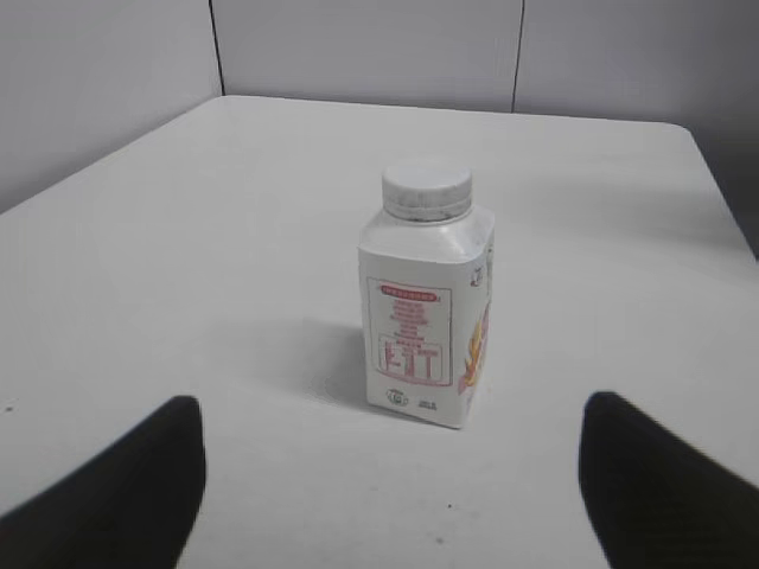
**Question:** Is the bottle less than 7 centimetres away from the gripper tips or not?
**Answer:** No

